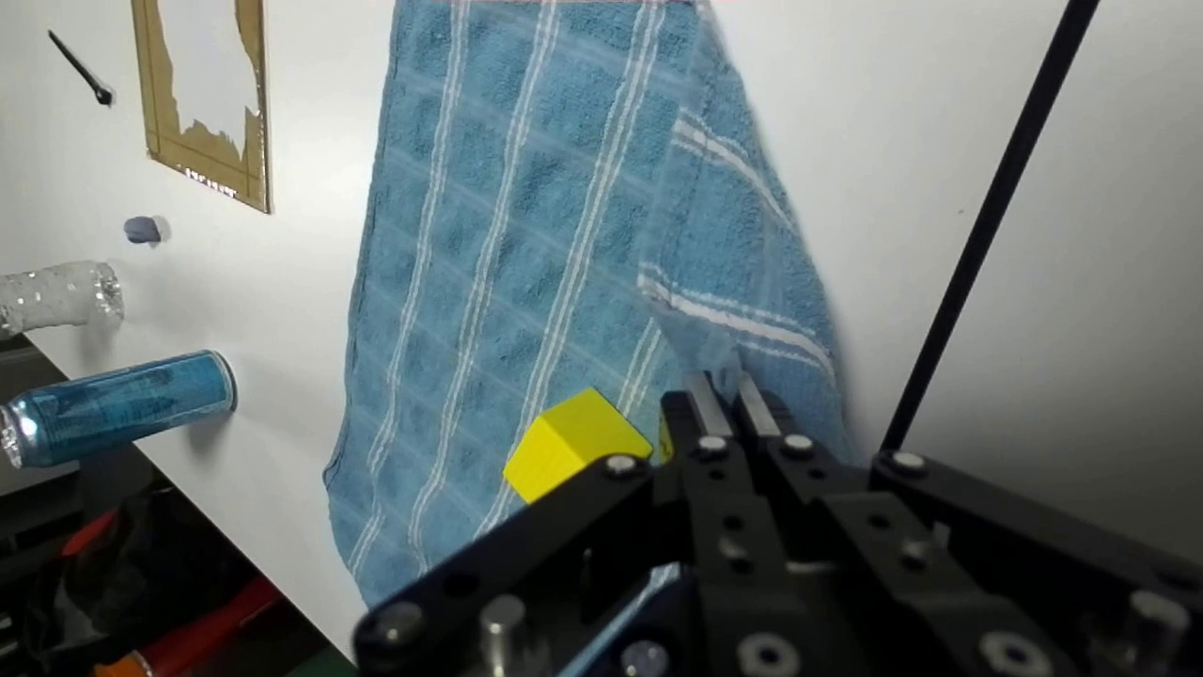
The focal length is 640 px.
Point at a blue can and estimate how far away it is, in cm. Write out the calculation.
Pixel: (72, 419)
Edge pixels: (106, 373), (125, 443)
Size in pixels = sqrt((125 - 106)**2 + (443 - 373)**2) = 73 px
Physical size ~ 6.3 cm
Distance from the camera = focal length * physical size / size in pixels = 640 * 6.3 / 73 = 55.2 cm
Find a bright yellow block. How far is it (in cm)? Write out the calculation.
Pixel: (578, 431)
Edge pixels: (506, 466), (625, 420)
Size in pixels = sqrt((625 - 506)**2 + (466 - 420)**2) = 128 px
Physical size ~ 6.7 cm
Distance from the camera = focal length * physical size / size in pixels = 640 * 6.7 / 128 = 33.5 cm
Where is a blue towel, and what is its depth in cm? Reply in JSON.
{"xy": [583, 257], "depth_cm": 34.0}
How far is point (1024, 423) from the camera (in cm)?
23.8
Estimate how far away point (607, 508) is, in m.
0.107
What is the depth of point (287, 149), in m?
0.482
